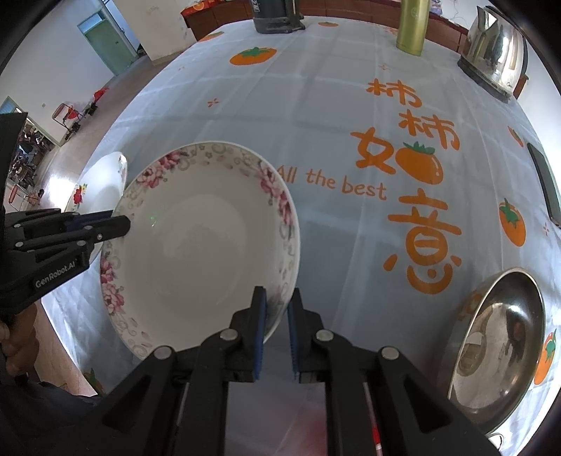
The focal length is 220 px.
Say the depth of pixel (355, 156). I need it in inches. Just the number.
7.2

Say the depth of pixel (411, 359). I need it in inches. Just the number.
4.8

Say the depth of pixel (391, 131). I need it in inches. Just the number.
7.3

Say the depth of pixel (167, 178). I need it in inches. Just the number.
6.6

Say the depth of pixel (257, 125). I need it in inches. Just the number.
8.5

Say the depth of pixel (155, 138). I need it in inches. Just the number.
9.9

